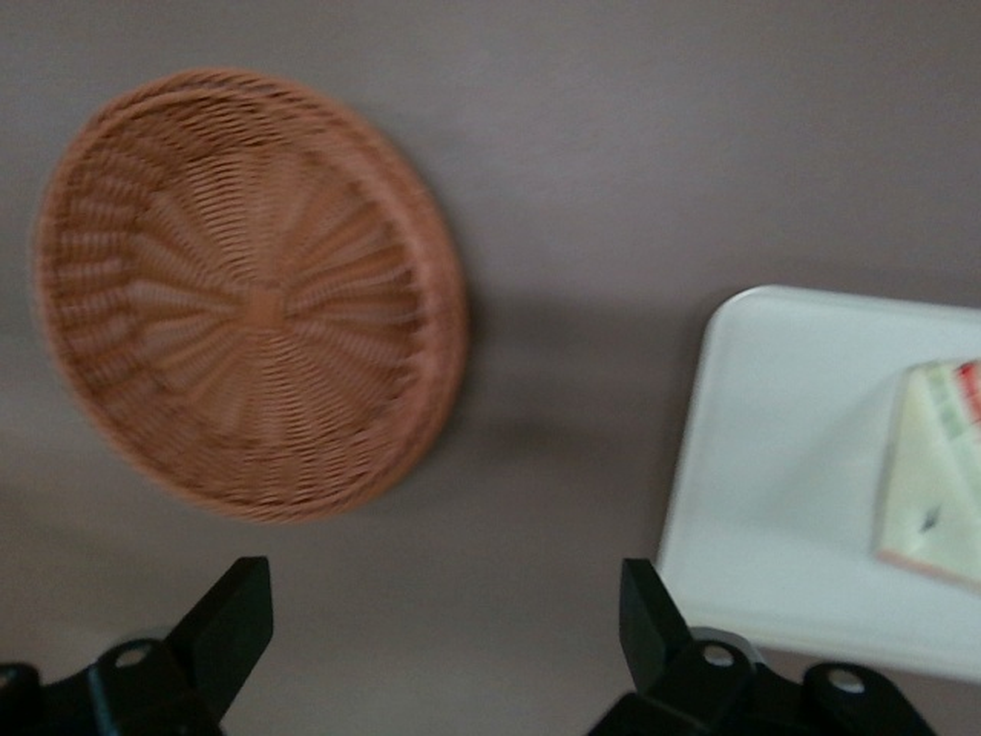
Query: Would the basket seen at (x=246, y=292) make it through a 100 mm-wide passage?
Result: No
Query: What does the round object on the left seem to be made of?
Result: It seems to be made of woven wicker or a similar wicker-like material.
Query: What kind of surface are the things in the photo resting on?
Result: They are resting on a plain, greyish-brown flat surface.
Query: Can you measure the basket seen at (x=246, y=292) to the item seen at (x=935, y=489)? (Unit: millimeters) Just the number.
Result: 498
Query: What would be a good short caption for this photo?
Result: Round woven basket and white tray below a gripper
